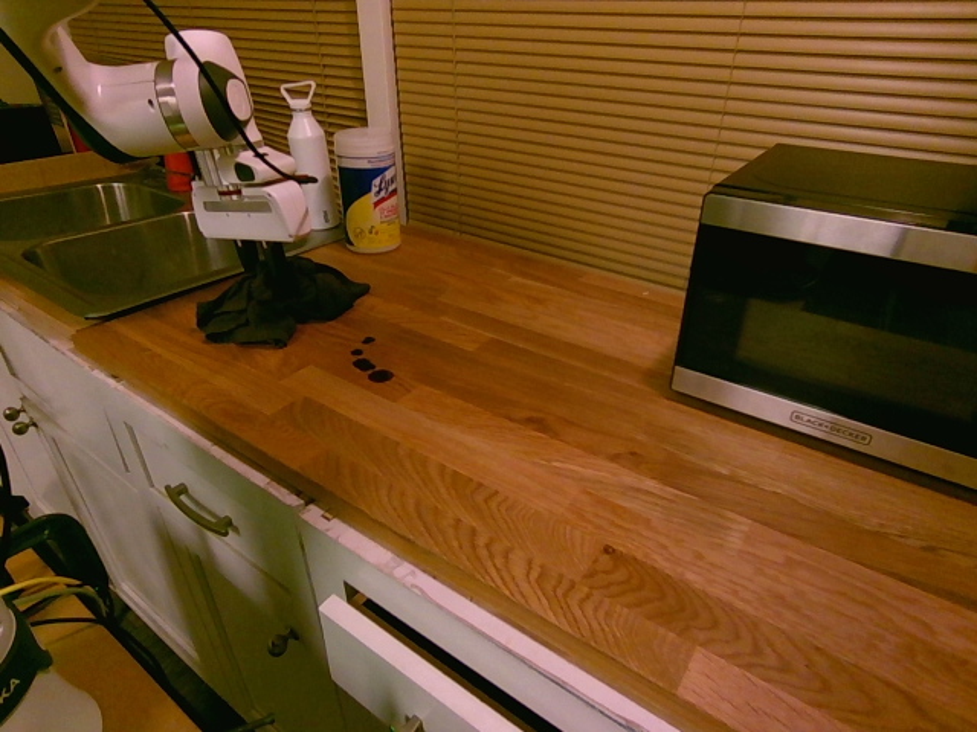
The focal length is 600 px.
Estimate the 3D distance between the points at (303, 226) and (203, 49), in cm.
22.0
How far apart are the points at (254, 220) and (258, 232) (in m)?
0.017
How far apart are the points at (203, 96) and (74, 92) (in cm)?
11.9
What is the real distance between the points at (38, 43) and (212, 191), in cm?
29.2
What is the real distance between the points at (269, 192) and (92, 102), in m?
0.196
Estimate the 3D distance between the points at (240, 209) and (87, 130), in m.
0.195
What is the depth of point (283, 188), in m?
0.763
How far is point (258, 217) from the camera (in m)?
0.795
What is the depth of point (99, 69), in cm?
64.7
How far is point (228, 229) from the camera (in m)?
0.840
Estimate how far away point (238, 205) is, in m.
0.809
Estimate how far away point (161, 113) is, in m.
0.648
